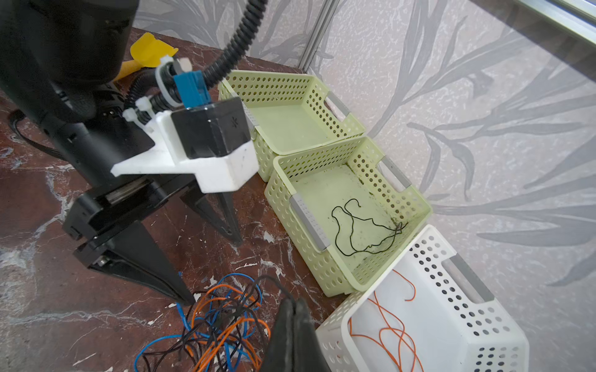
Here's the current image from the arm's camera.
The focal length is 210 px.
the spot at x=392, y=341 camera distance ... 32 cm
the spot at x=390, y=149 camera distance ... 58 cm
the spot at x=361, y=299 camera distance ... 24 cm
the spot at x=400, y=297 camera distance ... 37 cm
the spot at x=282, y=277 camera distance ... 31 cm
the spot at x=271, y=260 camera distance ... 32 cm
